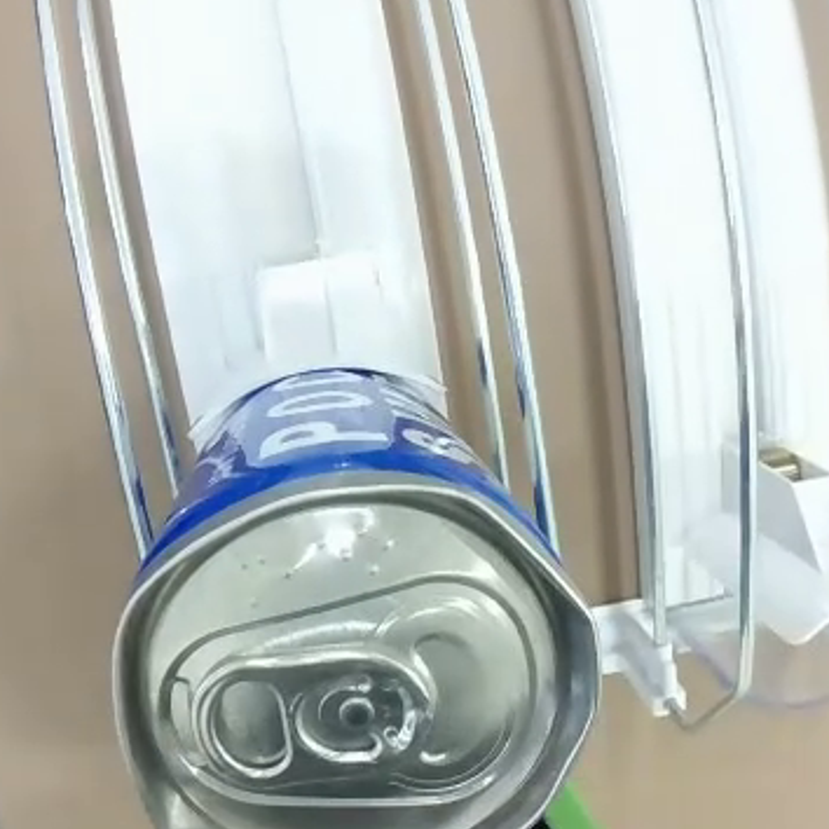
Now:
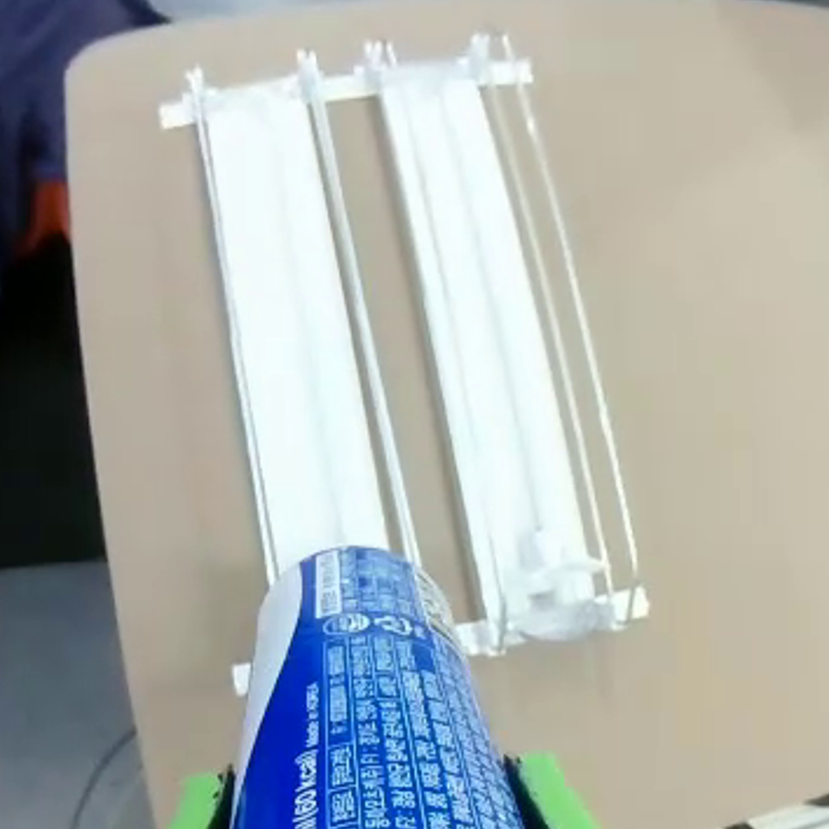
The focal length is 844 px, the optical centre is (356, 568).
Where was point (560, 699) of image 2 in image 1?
[745, 731]
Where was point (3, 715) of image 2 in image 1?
out of view
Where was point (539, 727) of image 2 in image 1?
[702, 775]
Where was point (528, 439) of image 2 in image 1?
[769, 242]
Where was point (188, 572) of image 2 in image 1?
[32, 520]
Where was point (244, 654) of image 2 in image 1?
hidden
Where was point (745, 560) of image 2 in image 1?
out of view
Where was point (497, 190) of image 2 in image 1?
out of view
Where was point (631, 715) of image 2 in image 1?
out of view
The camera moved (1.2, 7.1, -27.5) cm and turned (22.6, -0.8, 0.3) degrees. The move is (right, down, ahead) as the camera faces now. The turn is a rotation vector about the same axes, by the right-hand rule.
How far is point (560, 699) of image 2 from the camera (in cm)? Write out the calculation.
Match in image 1: (745, 731)
Lens distortion: too large to triangulate
Depth by eye ≈ 49.2 cm
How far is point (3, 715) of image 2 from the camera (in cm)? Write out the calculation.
Match in image 1: out of view, so can't triangulate
Depth by eye ≈ 135.9 cm
